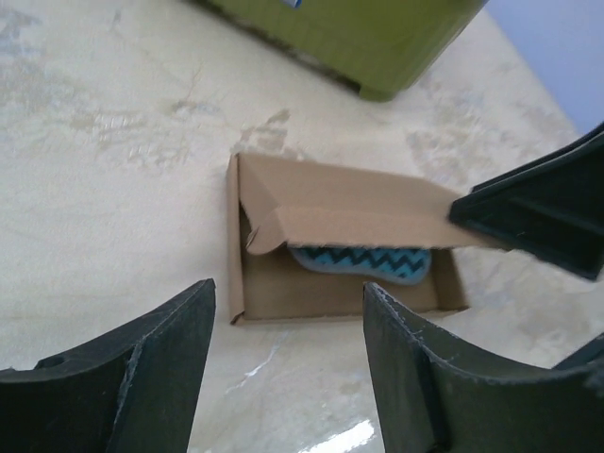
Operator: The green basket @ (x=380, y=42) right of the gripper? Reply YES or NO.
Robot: YES
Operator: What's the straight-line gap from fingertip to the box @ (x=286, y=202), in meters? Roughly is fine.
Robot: Around 0.07 m
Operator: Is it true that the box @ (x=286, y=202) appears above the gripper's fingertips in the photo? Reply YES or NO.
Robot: YES
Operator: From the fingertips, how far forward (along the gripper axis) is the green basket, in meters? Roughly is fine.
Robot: Around 0.30 m
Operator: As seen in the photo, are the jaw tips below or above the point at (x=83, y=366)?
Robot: Above
